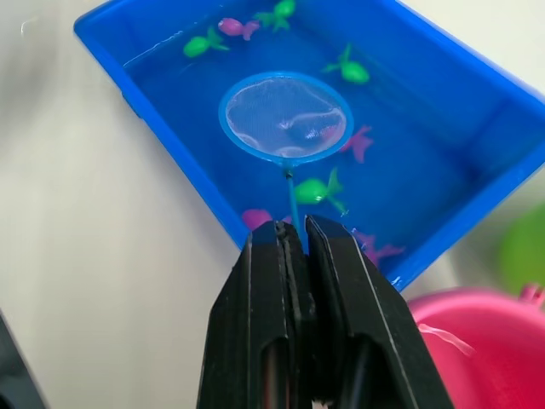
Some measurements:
Could you check if the spot at pixel (210, 195) is closer to the camera than 10 cm? Answer: No.
Would you say the spot at pixel (36, 184) or the spot at pixel (410, 135) is farther from the camera? Answer: The spot at pixel (36, 184).
If I'm looking through this camera, how far away is the spot at pixel (46, 248)? Answer: 26.3 cm.
Can you tell how far the spot at pixel (147, 254) is from the camera? Answer: 24.8 cm.
Compute the depth of the spot at pixel (61, 158) in camera coordinates. Answer: 29.5 cm.
Give me the range from the camera to the spot at pixel (54, 304). Answer: 24.3 cm.
